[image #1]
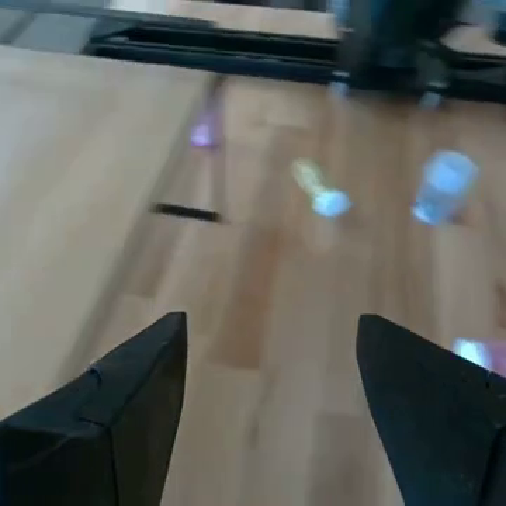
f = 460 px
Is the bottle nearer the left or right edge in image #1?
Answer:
right
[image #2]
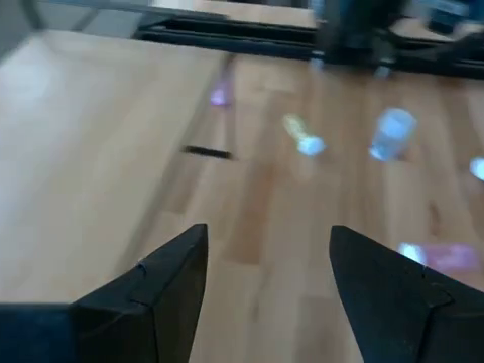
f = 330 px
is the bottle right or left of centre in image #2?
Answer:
right
